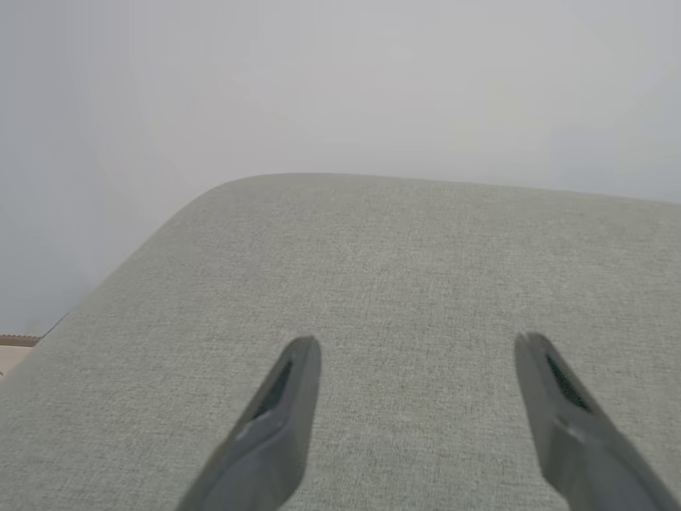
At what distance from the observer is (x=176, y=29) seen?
0.535 meters

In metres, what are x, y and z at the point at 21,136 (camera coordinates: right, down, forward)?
(-0.379, -0.142, 0.640)

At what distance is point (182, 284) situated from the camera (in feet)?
1.088

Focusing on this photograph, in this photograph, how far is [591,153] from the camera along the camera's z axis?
0.510 m

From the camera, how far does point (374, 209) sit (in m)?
0.392

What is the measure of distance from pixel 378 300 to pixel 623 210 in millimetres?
215

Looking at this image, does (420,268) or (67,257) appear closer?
(420,268)

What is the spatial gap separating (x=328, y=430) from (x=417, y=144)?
1.299 feet

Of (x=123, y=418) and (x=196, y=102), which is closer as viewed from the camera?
(x=123, y=418)

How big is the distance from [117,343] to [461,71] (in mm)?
401

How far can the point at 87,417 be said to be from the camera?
0.810 feet

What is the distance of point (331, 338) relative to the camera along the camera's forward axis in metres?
0.272

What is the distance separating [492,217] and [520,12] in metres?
0.232

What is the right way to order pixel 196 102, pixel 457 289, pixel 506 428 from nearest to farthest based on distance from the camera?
pixel 506 428
pixel 457 289
pixel 196 102

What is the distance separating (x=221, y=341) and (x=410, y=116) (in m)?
0.353

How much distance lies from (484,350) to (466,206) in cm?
16.3

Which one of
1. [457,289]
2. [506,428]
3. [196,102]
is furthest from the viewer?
[196,102]

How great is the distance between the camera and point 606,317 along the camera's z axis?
0.845 ft

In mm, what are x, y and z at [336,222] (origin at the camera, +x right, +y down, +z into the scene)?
(-3, -25, 381)

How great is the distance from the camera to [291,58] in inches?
20.77

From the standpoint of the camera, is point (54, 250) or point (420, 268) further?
point (54, 250)

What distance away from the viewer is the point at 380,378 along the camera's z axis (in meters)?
0.243

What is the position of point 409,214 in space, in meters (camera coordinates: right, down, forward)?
(0.053, -0.032, 0.380)
